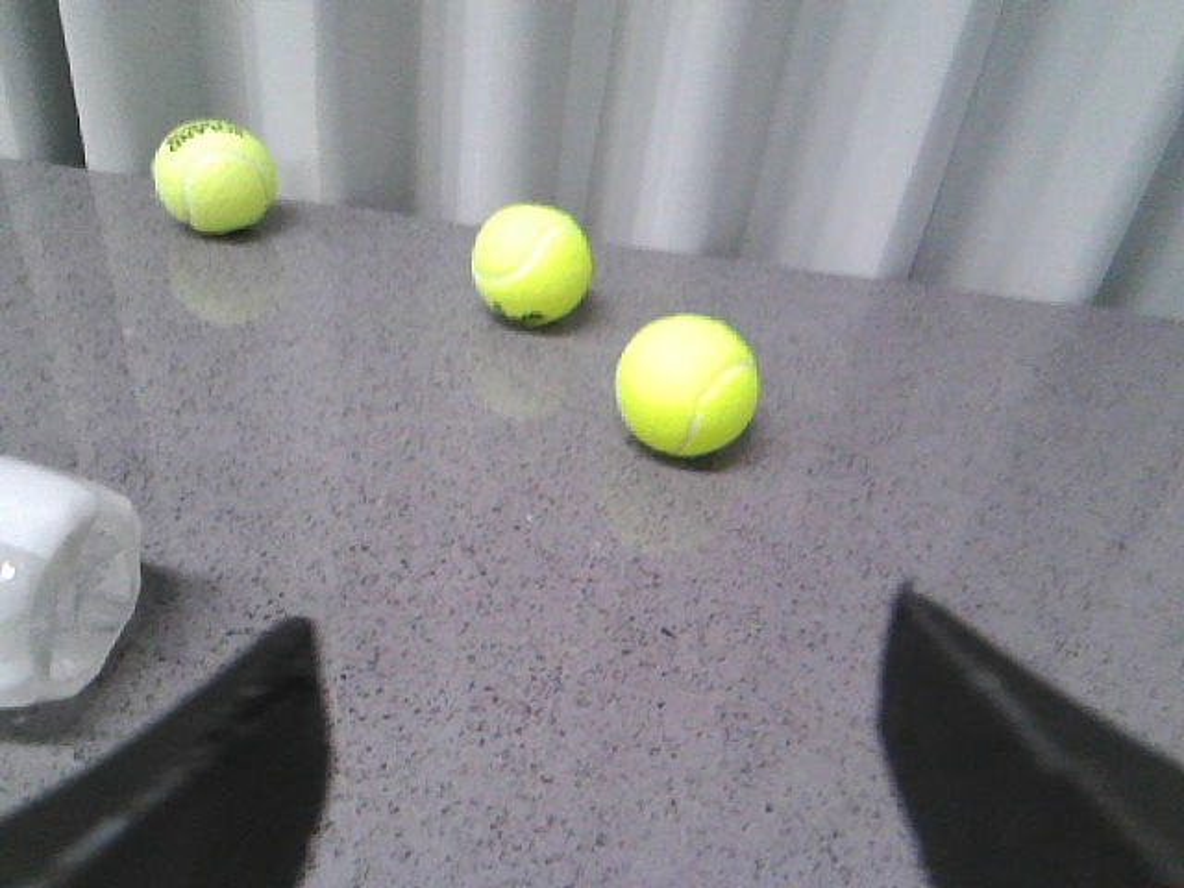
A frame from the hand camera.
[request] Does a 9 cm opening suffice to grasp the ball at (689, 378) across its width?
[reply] Yes.
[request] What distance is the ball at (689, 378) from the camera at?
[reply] It's 0.40 m away.
